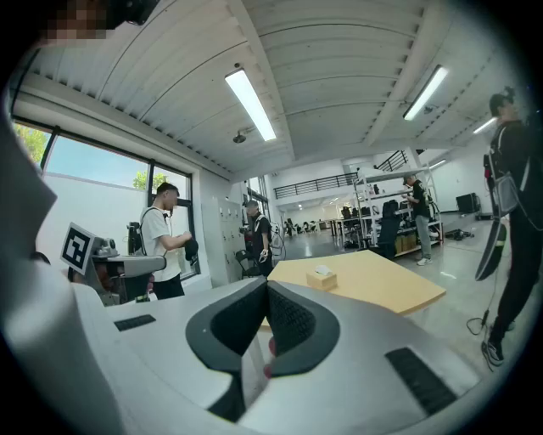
(1) Range to the spot at (257, 125)? Report lengths in feet.
Solution: 4.8
(2) Under 4 feet from the camera, the spot at (274, 115)?
Solution: no
(3) Does the spot at (186, 277) lie beyond 3 feet of the camera?
Solution: yes
(4) Depth to the spot at (237, 138), please. Report lengths in feet.
Solution: 5.2
(5) Now find how far the spot at (194, 152) is from the spot at (186, 277). Report lengths in feet.
Solution: 7.9
